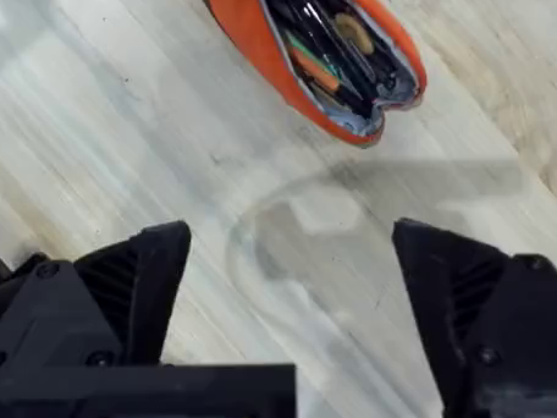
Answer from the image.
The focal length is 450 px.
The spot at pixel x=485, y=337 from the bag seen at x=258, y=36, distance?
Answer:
10.8 inches
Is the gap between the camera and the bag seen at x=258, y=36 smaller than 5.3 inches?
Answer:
nope
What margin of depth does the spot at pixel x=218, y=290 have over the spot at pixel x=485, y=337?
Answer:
12.9 inches
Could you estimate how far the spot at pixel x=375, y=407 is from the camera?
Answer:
17.1 inches
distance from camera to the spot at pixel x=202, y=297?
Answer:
17.4 inches
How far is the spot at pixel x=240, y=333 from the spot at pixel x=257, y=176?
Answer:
6.1 inches
